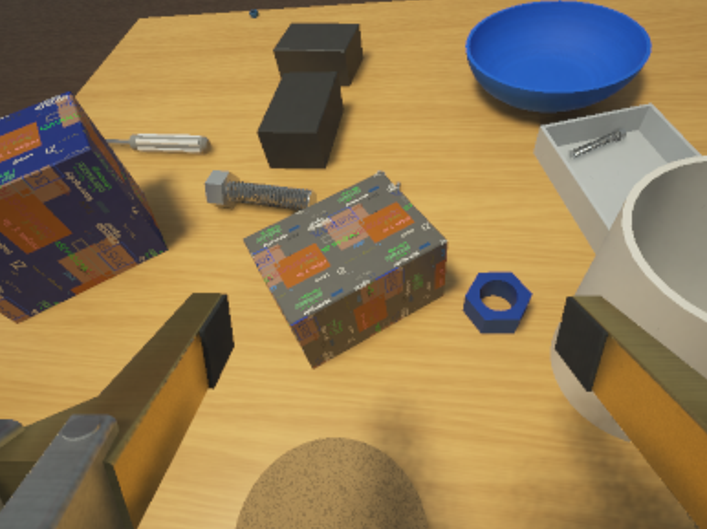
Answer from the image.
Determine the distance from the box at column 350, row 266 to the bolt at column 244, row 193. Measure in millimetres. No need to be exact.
138 mm
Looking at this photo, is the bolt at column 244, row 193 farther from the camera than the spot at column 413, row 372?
yes
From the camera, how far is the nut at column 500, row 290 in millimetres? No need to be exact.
256 mm
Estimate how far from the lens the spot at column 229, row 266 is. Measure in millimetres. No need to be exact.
304 mm
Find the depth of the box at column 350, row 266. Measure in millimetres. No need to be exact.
222 mm
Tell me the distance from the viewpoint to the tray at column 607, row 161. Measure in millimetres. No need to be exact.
313 mm
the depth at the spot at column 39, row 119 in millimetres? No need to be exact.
274 mm
